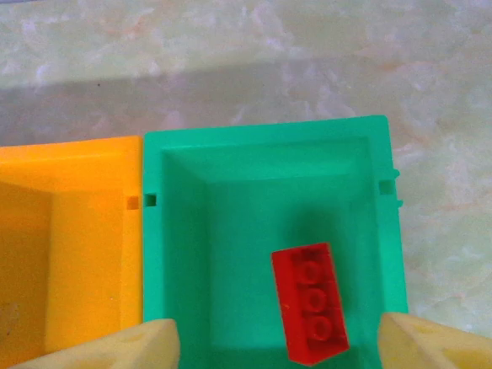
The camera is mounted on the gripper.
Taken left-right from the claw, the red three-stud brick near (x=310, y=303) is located 2.0 cm right.
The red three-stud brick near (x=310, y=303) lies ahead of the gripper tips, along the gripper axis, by 7.5 cm.
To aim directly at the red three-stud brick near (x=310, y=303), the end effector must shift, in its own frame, down.
